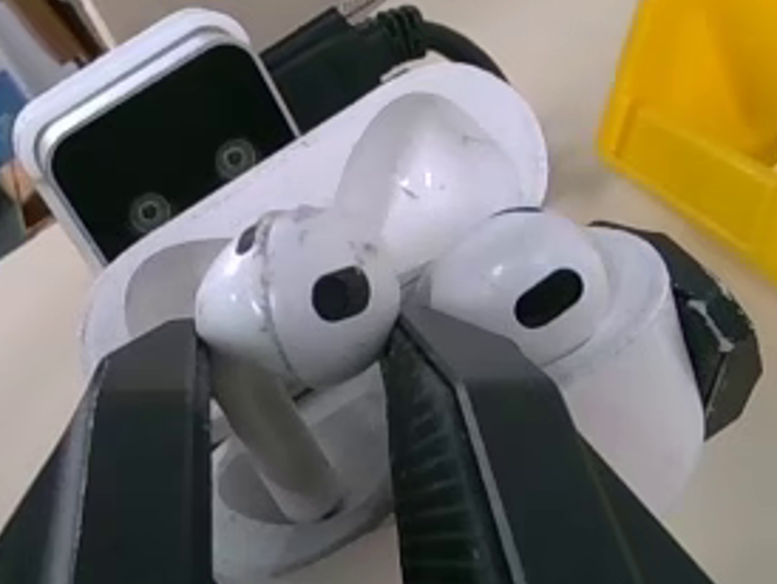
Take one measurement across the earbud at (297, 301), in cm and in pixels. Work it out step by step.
Physical span ~ 2.4 cm
Edges: (252, 458), (324, 213)
Span in pixels = sqrt((324 - 252)**2 + (458 - 213)**2) = 255 px
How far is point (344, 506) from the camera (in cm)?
10.6
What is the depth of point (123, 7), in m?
1.099
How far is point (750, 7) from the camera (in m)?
0.406
